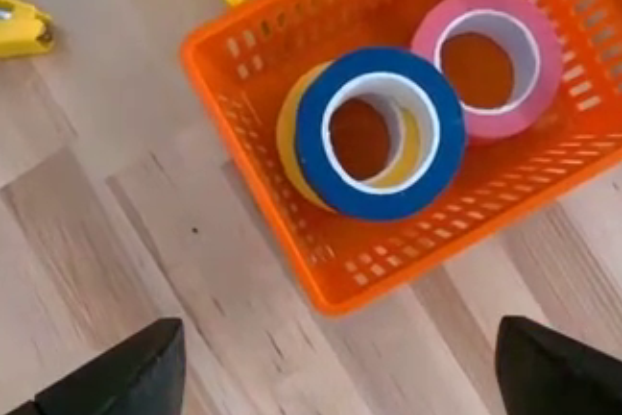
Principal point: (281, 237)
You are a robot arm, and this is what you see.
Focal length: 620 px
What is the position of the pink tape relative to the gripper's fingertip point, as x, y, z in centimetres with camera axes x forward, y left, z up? (13.7, -6.6, 10.7)
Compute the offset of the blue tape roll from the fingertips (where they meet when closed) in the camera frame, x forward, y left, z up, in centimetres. (11.4, -2.2, 7.7)
